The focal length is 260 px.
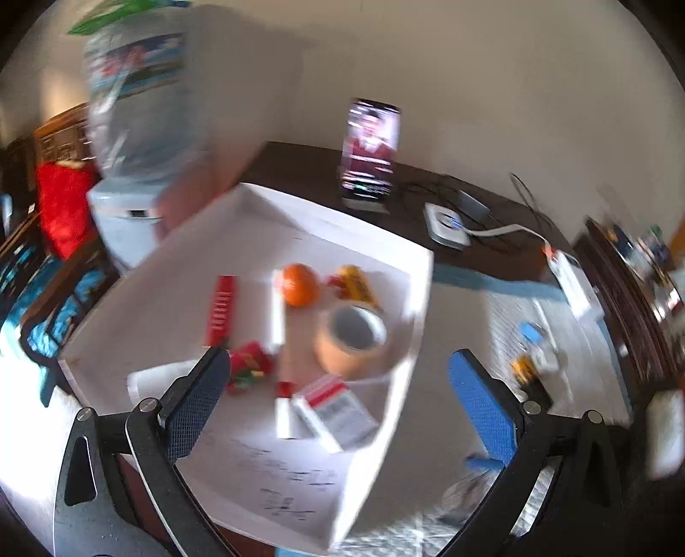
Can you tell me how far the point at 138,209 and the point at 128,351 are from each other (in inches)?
15.59

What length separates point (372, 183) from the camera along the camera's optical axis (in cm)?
37.9

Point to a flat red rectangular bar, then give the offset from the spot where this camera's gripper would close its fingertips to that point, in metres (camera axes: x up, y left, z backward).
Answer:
(221,309), offset (0.008, 0.105, -0.089)

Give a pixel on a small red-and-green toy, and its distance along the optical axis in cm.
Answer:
(251, 369), 17.5 cm

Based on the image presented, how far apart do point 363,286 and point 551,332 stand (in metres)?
0.299

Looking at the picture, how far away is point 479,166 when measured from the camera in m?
0.593

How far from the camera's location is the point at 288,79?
0.470 meters

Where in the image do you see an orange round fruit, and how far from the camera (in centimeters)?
(300, 285), 23.0 centimeters

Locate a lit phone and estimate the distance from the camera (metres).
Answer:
[370,150], 0.361 metres

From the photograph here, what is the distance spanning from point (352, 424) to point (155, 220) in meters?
0.534

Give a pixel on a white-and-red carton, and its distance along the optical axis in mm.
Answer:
(338,409), 161 mm

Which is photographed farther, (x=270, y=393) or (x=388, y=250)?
(x=388, y=250)

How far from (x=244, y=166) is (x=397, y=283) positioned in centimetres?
55.8

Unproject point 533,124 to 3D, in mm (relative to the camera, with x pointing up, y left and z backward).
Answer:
(414, -517, -468)

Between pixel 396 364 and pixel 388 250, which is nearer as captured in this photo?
pixel 396 364

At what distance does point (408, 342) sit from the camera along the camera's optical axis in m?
0.216

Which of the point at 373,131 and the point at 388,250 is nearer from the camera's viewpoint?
the point at 388,250

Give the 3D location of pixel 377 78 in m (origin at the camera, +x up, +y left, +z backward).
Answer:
(0.455, -0.086, -0.463)

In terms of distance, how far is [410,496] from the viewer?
0.147 metres

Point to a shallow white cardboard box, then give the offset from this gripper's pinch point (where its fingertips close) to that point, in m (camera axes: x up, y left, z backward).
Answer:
(422,274), offset (0.040, -0.088, -0.141)

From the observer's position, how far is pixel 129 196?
15.83 inches

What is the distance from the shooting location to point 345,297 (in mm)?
269

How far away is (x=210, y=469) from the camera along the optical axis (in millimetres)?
137
